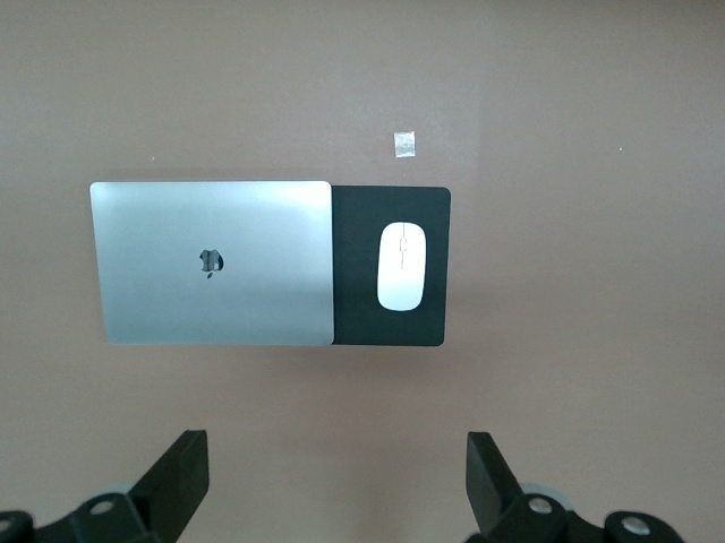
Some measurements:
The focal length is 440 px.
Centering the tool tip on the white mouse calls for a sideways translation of 5.5 centimetres to the right.
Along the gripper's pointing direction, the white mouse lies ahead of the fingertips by 40.3 centimetres.
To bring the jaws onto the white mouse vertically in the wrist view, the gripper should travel 4.7 centimetres up.
